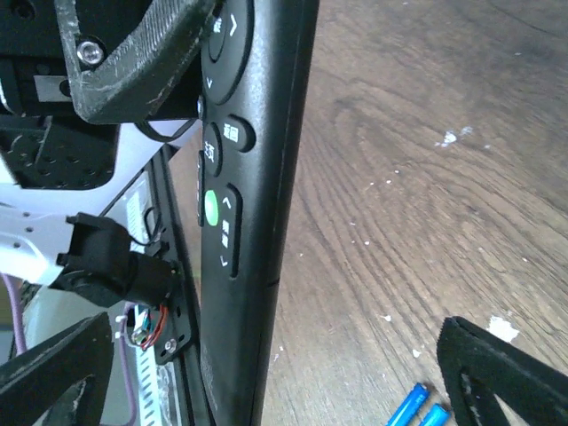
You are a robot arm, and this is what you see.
Were the photo printed and hung upside down on a wall, which of the blue battery at column 419, row 394 or the remote control at column 257, row 52 would be seen nearer the floor?
Answer: the remote control
To set a block down between the remote control at column 257, row 52 and the blue battery at column 419, row 394 in the image, which side of the remote control at column 257, row 52 should it go on, left or right?
Answer: right
In a nearest-first ordering of the remote control at column 257, row 52 and the blue battery at column 419, row 394 by distance from the camera, would placing the blue battery at column 419, row 394 first be wrong or correct?
Answer: wrong
In the camera image, which way should you not move to go from the remote control at column 257, row 52 toward the blue battery at column 419, row 394, left or right?
Answer: left
If this photo were flipped upside down, would the blue battery at column 419, row 394 appear below the remote control at column 257, row 52?
Answer: no
